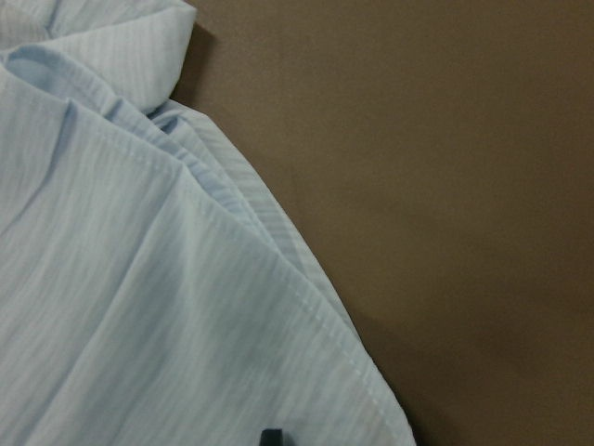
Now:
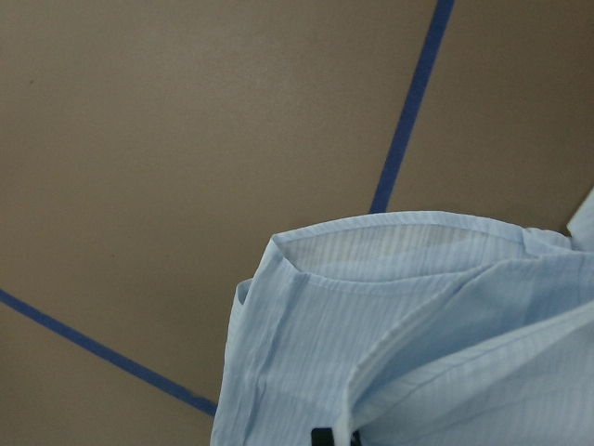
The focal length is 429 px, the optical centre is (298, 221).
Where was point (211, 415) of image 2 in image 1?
out of view
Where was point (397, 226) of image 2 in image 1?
out of view
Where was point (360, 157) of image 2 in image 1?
out of view
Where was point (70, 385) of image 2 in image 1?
out of view
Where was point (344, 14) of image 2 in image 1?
out of view
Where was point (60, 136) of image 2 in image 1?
out of view
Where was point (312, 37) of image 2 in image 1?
out of view
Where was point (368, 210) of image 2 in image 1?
out of view
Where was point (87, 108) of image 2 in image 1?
out of view
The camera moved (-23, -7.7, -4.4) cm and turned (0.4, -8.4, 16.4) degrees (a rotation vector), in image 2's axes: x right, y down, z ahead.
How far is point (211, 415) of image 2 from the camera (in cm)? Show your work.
In image 1: out of view, so can't triangulate
Depth ≈ 30.2 cm
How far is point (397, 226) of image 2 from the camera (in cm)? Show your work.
In image 1: out of view, so can't triangulate
Depth ≈ 26.6 cm
